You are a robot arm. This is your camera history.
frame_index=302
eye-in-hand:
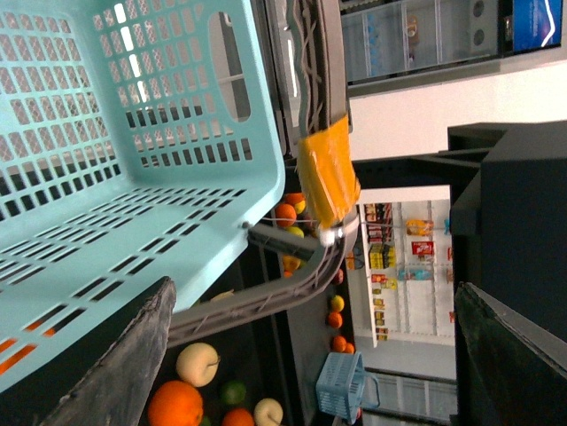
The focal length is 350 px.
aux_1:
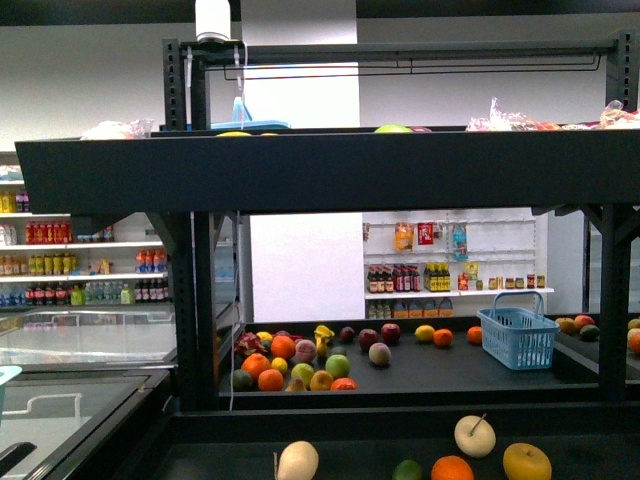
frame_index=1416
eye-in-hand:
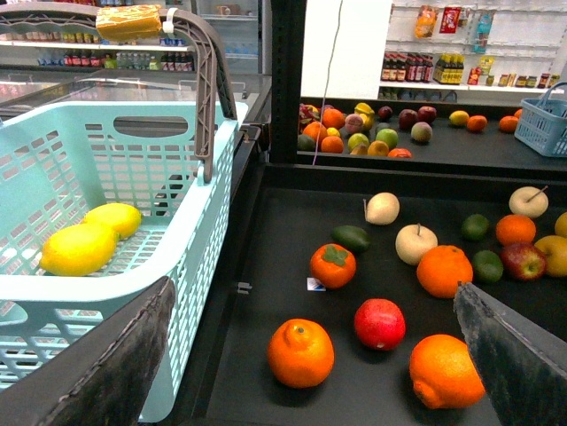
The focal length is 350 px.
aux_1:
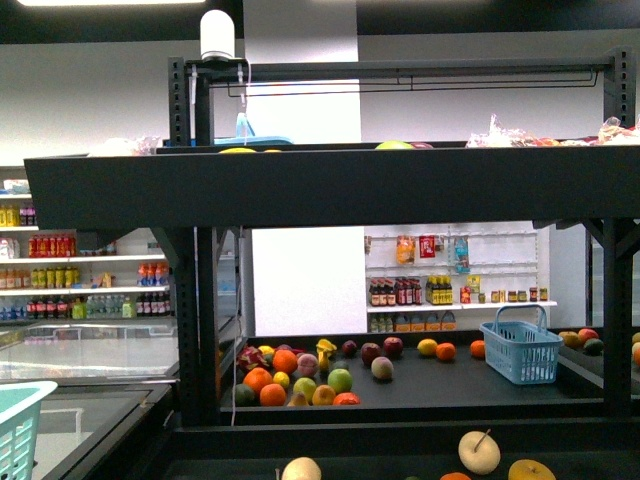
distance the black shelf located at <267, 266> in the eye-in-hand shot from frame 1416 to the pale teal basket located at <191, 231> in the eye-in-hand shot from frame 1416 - 52.3 cm
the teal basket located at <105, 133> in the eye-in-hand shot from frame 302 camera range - 40.4 cm
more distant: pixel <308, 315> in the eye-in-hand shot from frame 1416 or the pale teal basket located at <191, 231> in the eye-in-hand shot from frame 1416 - Pixel <308, 315> in the eye-in-hand shot from frame 1416
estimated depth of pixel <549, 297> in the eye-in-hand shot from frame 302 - 36.8 cm
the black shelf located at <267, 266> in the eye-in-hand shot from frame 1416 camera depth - 73.2 cm
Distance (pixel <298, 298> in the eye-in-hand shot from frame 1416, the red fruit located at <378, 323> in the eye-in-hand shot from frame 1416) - 16.8 cm
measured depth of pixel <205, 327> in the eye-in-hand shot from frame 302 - 18.9 cm
